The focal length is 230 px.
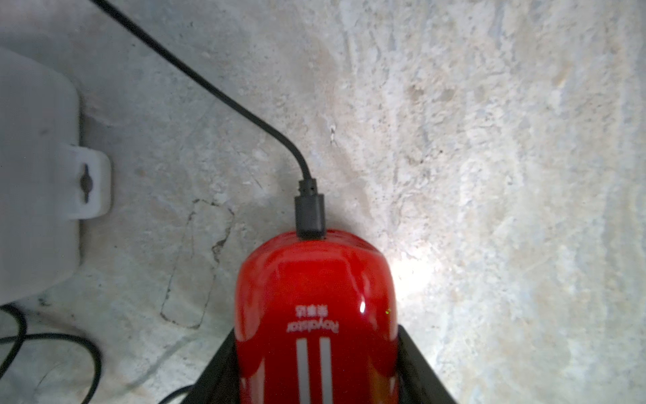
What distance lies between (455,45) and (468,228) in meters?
0.072

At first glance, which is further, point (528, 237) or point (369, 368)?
point (528, 237)

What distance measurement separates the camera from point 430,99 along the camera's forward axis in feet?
0.318

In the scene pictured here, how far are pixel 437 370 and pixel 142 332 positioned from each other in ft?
0.448

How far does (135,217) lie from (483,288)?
157mm

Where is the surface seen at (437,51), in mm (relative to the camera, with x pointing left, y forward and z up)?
(-47, 96, 59)

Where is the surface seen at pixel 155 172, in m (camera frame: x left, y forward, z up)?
(0.072, 0.096, 0.012)

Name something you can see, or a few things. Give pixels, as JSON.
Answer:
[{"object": "white power strip", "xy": [34, 175]}, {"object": "glossy red electric shaver", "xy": [316, 297]}, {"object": "black plug", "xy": [309, 213]}]

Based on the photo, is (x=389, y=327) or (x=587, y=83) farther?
(x=587, y=83)

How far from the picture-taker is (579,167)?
10.0 cm

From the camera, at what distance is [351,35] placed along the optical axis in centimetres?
9.5

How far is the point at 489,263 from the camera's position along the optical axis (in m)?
0.102

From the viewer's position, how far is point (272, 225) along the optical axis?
10.0 centimetres

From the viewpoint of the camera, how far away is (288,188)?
99mm

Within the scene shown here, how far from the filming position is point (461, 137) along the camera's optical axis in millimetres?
98

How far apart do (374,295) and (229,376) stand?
0.054 metres

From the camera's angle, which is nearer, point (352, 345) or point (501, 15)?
point (352, 345)

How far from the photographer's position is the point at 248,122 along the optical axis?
0.316ft
